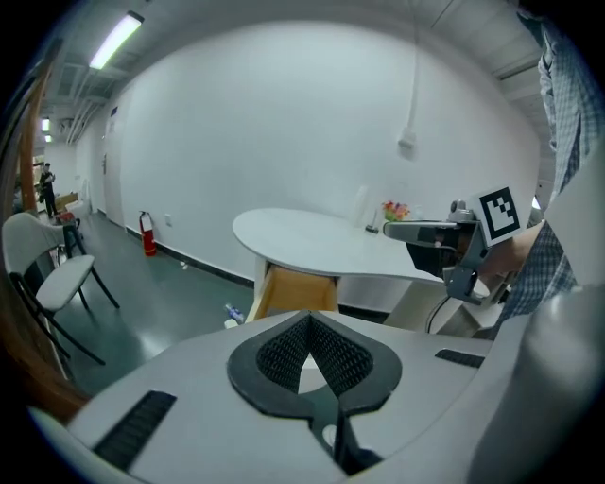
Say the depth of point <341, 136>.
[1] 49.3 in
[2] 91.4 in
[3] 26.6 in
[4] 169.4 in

3

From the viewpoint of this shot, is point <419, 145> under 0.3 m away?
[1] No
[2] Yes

1

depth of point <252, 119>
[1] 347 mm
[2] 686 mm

2

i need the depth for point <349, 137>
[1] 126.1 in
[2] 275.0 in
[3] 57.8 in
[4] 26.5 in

4

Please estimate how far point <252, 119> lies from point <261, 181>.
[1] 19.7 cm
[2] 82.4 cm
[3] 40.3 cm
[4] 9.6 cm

3

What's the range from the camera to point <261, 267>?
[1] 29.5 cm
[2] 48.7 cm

2

